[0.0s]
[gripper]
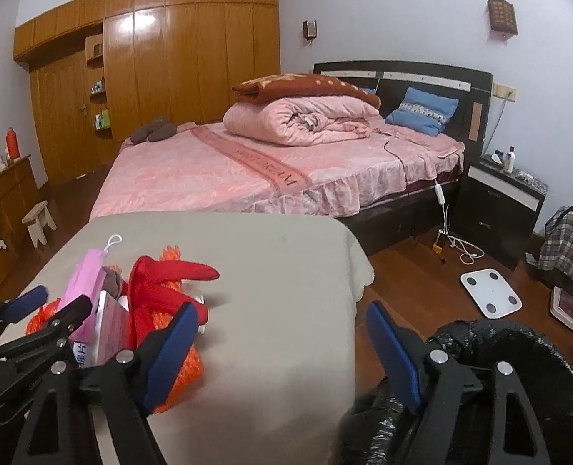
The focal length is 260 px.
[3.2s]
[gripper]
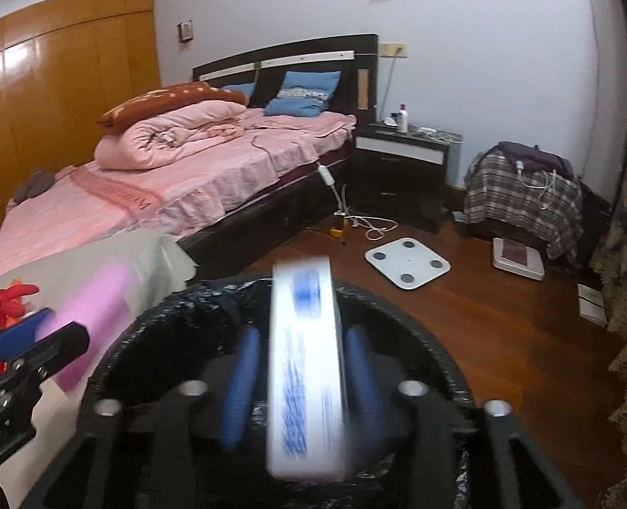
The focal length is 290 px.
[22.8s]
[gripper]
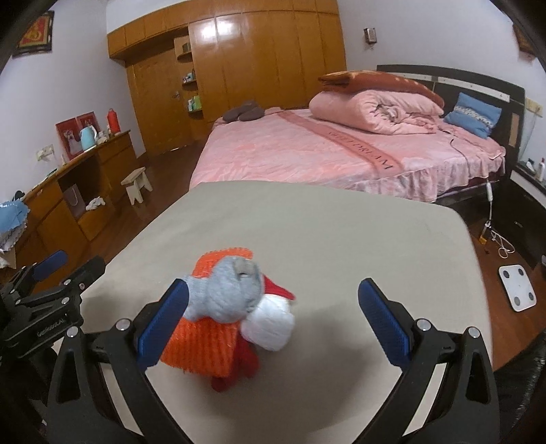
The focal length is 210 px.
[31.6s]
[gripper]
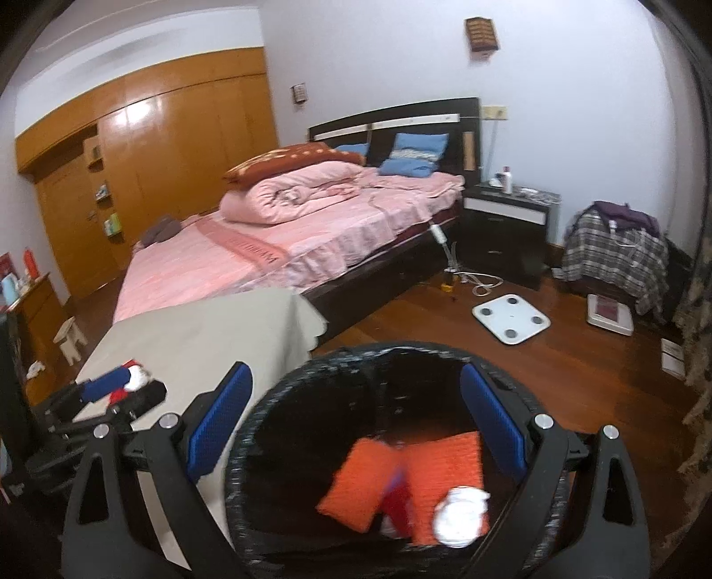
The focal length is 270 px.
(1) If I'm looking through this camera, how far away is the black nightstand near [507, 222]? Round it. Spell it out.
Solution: one hundred eighteen centimetres
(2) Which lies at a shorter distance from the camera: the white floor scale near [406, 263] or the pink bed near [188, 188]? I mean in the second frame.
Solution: the pink bed
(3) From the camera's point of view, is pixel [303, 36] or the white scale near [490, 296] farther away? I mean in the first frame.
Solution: pixel [303, 36]
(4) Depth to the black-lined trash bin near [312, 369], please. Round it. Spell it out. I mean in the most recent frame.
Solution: thirty-one centimetres
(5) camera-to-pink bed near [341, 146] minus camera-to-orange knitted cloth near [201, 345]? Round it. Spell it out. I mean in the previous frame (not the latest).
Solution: sixty-one centimetres
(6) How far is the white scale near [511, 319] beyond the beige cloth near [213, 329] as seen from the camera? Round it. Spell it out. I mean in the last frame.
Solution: fifty-nine centimetres
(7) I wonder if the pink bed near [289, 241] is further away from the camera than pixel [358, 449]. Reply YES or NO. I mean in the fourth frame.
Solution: YES
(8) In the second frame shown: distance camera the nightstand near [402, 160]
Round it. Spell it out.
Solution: one hundred twenty-eight centimetres
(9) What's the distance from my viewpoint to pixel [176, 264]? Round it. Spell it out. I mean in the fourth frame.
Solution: one hundred two centimetres
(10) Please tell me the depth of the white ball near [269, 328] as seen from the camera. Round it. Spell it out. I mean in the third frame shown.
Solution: fifteen centimetres
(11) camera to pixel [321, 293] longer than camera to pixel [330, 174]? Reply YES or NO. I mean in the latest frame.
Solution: NO
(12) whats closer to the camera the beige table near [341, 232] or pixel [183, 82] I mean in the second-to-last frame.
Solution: the beige table near [341, 232]
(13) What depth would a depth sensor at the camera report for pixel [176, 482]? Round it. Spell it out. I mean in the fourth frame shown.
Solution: four centimetres
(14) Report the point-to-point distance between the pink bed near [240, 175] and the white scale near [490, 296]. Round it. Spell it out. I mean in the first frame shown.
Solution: one hundred fifteen centimetres
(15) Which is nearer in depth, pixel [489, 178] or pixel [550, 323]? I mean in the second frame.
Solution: pixel [550, 323]
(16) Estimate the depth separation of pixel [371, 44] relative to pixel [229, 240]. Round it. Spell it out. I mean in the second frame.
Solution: twenty-six centimetres
